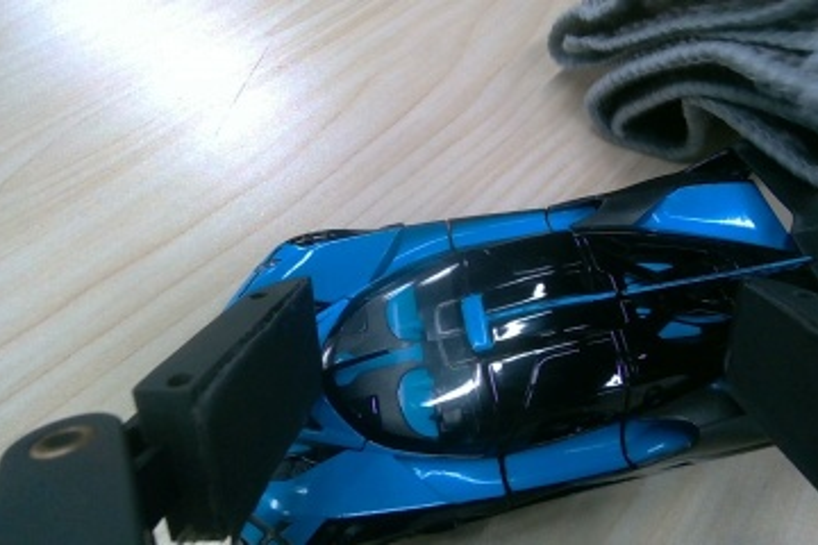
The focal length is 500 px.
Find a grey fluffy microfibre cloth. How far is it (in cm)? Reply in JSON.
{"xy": [798, 73], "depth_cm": 11.2}
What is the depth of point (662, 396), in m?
0.095
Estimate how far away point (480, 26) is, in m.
0.194
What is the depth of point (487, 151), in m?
0.161
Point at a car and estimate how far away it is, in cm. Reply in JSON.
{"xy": [523, 328], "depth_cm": 9.4}
